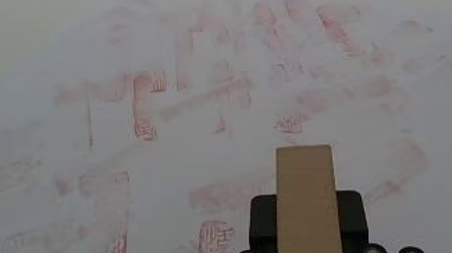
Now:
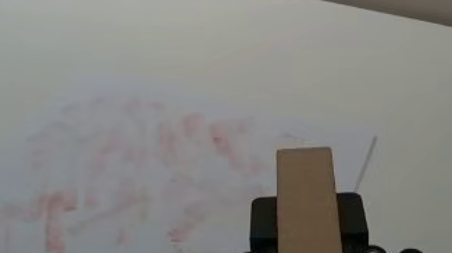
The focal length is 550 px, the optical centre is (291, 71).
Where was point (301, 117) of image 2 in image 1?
[423, 4]
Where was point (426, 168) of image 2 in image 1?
out of view
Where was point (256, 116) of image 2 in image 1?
[369, 0]
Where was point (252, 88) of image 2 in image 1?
out of view
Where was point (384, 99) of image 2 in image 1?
out of view
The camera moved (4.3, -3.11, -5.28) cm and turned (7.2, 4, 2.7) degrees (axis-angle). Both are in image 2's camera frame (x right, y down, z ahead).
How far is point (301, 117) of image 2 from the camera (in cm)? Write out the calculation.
Same point in image 1: (423, 4)
Lens distortion: small
With the camera's turn undone = (423, 4) rotated by (-7.2, -4, -2.7) degrees = (380, 69)
Disparity in x = 380 - 301 = 79 px
Pixels from centre = 380 - 291 = 89 px
Depth = (focal length * move right - pixels from centre * move ahead) / disparity = (550 * 4.3 - 89 * (-5.28)) / 79 = (2365 - (-469.92)) / 79 = 2834.92 / 79 = 35.9 cm
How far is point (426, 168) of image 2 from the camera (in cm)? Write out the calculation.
Same point in image 1: out of view, so can't triangulate
Depth by eye ≈ 31.8 cm
